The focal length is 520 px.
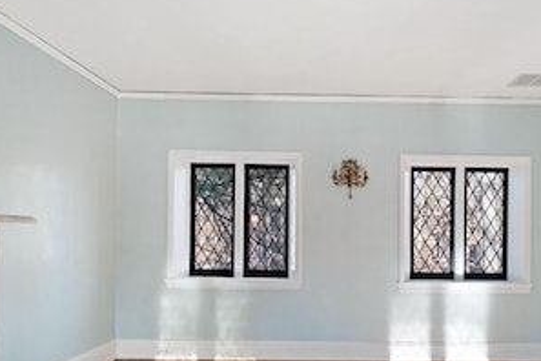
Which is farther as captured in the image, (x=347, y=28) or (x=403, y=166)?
(x=403, y=166)

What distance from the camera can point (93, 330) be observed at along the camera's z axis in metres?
4.77

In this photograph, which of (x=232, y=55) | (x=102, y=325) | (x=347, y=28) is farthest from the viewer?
(x=102, y=325)

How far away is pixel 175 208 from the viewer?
5284 millimetres

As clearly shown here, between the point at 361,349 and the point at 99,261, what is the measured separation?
8.31 feet

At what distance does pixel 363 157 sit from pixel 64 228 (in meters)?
2.65

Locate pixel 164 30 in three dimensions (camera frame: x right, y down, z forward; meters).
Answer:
(-0.66, -0.97, 3.79)

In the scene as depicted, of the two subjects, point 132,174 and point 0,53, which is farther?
point 132,174

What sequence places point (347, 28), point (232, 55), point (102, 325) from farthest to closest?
point (102, 325) → point (232, 55) → point (347, 28)

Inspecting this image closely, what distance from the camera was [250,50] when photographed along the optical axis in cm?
405

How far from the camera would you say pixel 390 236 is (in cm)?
490

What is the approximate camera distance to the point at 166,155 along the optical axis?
17.5 ft

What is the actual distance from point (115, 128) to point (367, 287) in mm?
2852

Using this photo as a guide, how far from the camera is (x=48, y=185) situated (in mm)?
4238

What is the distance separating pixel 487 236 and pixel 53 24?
4.03 m

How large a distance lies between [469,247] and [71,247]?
359 centimetres

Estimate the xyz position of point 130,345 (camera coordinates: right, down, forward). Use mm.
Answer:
(-1310, 1603, 5131)

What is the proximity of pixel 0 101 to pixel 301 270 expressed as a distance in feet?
8.84

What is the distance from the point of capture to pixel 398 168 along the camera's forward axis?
4.97 meters

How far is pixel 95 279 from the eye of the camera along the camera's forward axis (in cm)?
484

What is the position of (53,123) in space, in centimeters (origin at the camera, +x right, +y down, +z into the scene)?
(-159, -40, 435)

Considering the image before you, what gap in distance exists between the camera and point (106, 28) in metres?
3.84

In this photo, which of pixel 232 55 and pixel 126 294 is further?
pixel 126 294
